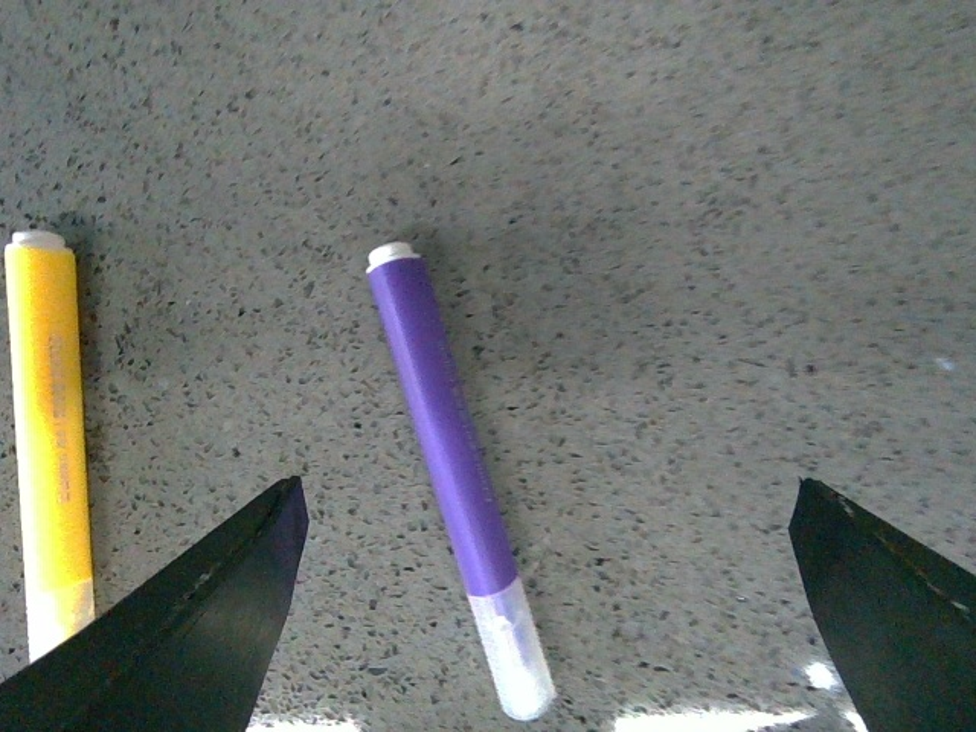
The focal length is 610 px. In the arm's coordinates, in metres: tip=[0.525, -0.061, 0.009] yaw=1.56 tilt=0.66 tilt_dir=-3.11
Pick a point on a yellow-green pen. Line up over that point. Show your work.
Yellow-green pen: at (41, 281)
Going straight down, the gripper lands at: (524, 484)
Offset right in the picture ≈ -0.129 m
Offset up in the picture ≈ 0.051 m
Picture right, in the arm's axes = (cos(yaw), sin(yaw)) = (cos(1.56), sin(1.56)) = (0.011, 1.000)
Picture up, in the arm's axes = (-sin(yaw), cos(yaw)) = (-1.000, 0.011)
Move = offset right × picture right + offset up × picture up = -0.129 × (0.011, 1.000) + 0.051 × (-1.000, 0.011) = (-0.052, -0.128) m
Target = tip + move = (0.525, -0.061) + (-0.052, -0.128) = (0.473, -0.189) m
Length of the move = √((-0.052)² + (-0.128)²) = 0.138 m
Lined up before the move (within 0.02 m)? 0.138 ≥ 0.02, so no
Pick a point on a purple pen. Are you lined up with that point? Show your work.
Purple pen: at (398, 273)
Going straight down, the gripper lands at: (524, 484)
Offset right in the picture ≈ -0.035 m
Offset up in the picture ≈ 0.054 m
Picture right, in the arm's axes = (cos(yaw), sin(yaw)) = (cos(1.56), sin(1.56)) = (0.011, 1.000)
Picture up, in the arm's axes = (-sin(yaw), cos(yaw)) = (-1.000, 0.011)
Move = offset right × picture right + offset up × picture up = -0.035 × (0.011, 1.000) + 0.054 × (-1.000, 0.011) = (-0.054, -0.034) m
Target = tip + move = (0.525, -0.061) + (-0.054, -0.034) = (0.471, -0.095) m
Length of the move = √((-0.054)² + (-0.034)²) = 0.064 m
Lined up (within 0.02 m)? 0.064 ≥ 0.02, so no
